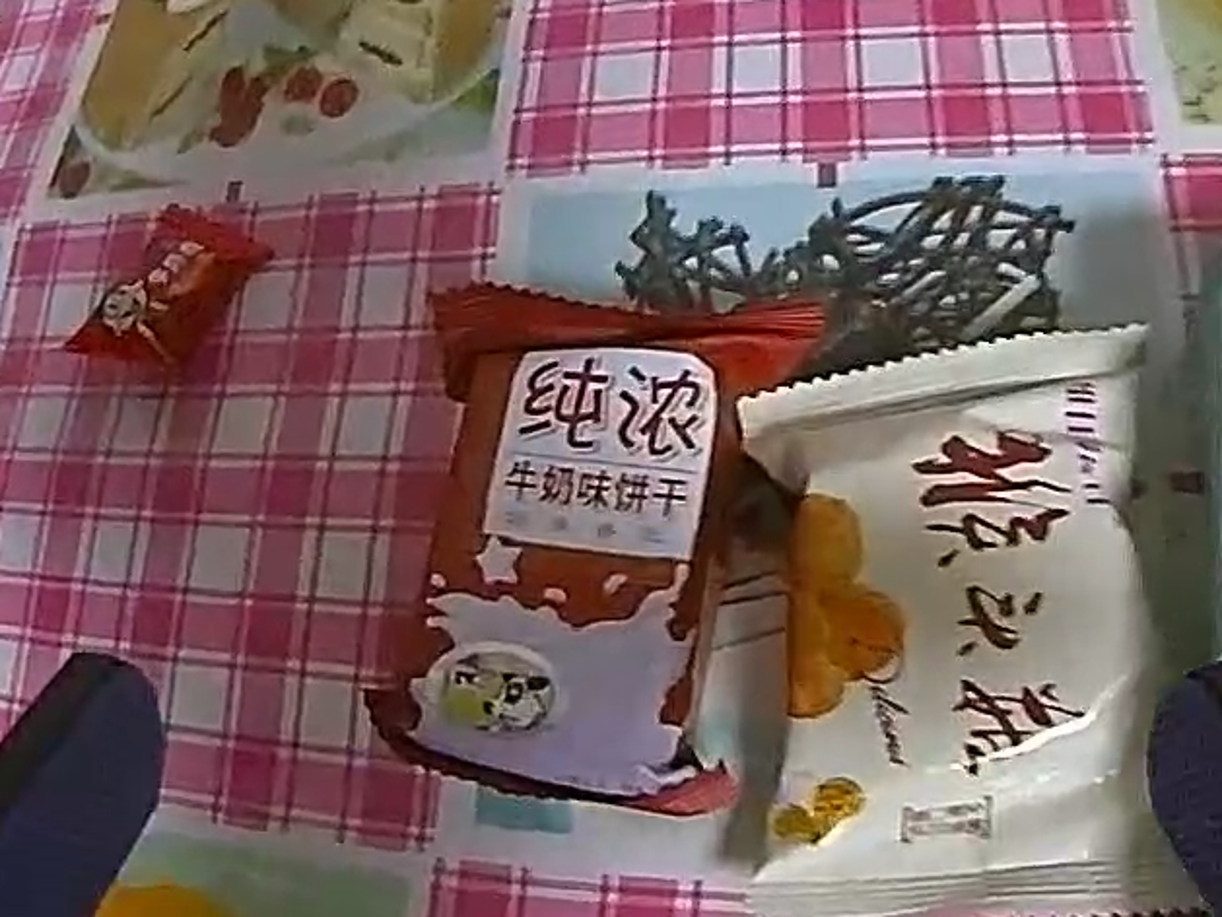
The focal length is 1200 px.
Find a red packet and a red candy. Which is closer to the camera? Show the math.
Red packet: at (543, 665), depth ≈ 16.3 cm
Red candy: at (154, 315), depth ≈ 21.8 cm
Depths: 16.3 < 21.8
Closer to the camera: red packet
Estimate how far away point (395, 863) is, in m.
0.177
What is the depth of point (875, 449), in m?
0.172
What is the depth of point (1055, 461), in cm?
16.6
